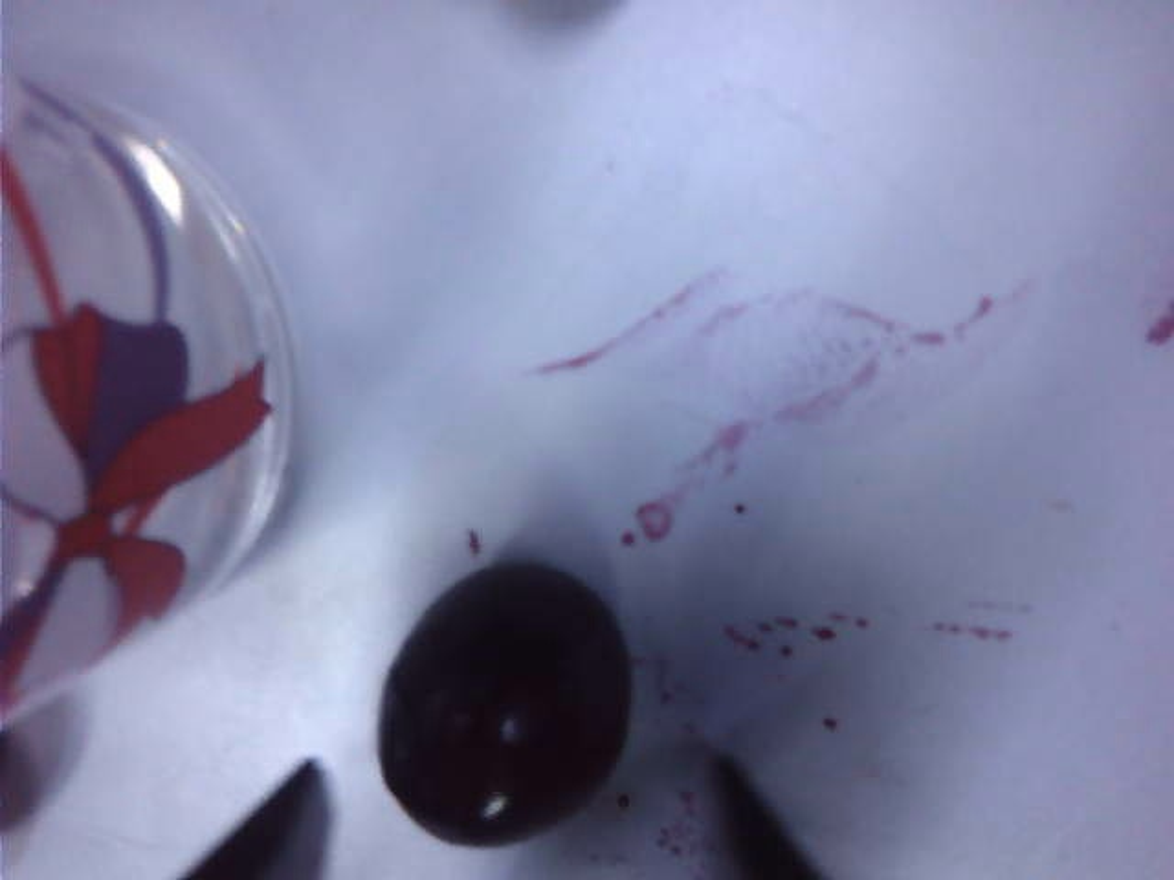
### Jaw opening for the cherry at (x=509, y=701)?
Approx. 2.7 centimetres

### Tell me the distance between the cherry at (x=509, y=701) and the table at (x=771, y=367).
Approx. 4.7 centimetres

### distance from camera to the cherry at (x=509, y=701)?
Approx. 8.5 centimetres

